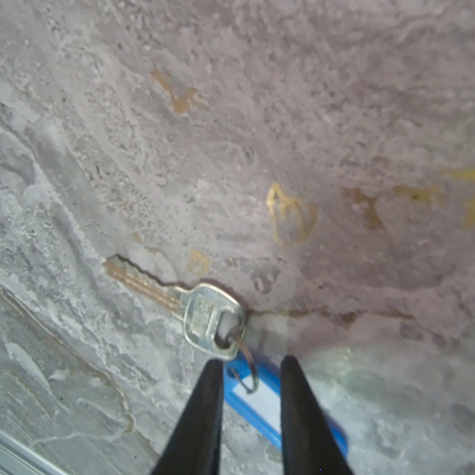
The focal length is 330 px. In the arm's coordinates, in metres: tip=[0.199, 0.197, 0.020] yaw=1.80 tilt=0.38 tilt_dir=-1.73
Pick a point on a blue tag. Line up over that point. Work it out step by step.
Blue tag: pixel (260, 402)
Going straight down, the gripper lands at: (257, 348)
Error right in the image ≈ 0.002 m
Error up in the image ≈ -0.021 m
Image right, in the arm's axes = (cos(yaw), sin(yaw)) = (cos(1.80), sin(1.80)) = (-0.227, 0.974)
Image up, in the arm's axes = (-sin(yaw), cos(yaw)) = (-0.974, -0.227)
Move = error right × image right + error up × image up = 0.002 × (-0.227, 0.974) + (-0.021) × (-0.974, -0.227) = (0.020, 0.007) m
New position = tip + move = (0.199, 0.197) + (0.020, 0.007) = (0.219, 0.204) m
Length of the move = √(0.020² + 0.007²) = 0.021 m
Already lined up (within 0.02 m)? 0.021 ≥ 0.02, so no
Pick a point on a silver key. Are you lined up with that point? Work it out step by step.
Silver key: pixel (200, 314)
Going straight down, the gripper lands at: (257, 348)
Error right in the image ≈ -0.019 m
Error up in the image ≈ 0.007 m
Image right, in the arm's axes = (cos(yaw), sin(yaw)) = (cos(1.80), sin(1.80)) = (-0.227, 0.974)
Image up, in the arm's axes = (-sin(yaw), cos(yaw)) = (-0.974, -0.227)
Move = error right × image right + error up × image up = -0.019 × (-0.227, 0.974) + 0.007 × (-0.974, -0.227) = (-0.003, -0.020) m
New position = tip + move = (0.199, 0.197) + (-0.003, -0.020) = (0.196, 0.177) m
Length of the move = √((-0.003)² + (-0.020)²) = 0.02022 m
Lined up (within 0.02 m)? 0.02022 ≥ 0.02, so no
